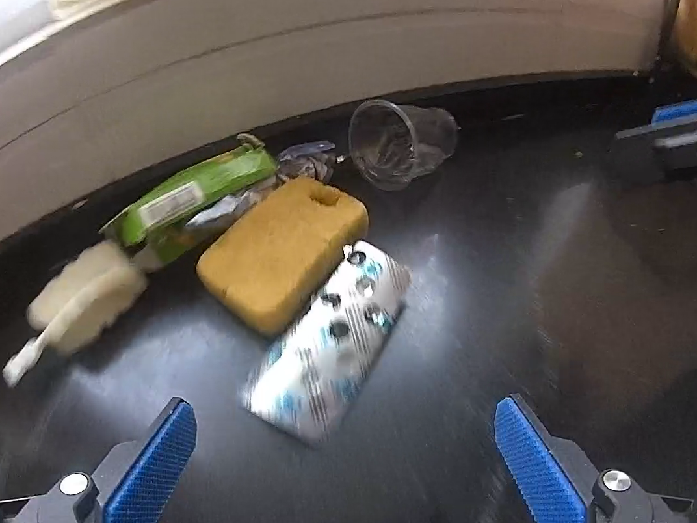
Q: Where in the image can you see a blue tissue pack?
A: Not in this picture.
Q: Find a silver blister pack and give the pixel.
A: (329,343)
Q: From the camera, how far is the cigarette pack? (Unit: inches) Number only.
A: Not in the image.
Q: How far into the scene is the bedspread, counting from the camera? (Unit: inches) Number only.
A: Not in this picture.
Q: Give the pixel coordinates of a yellow sponge.
A: (282,252)
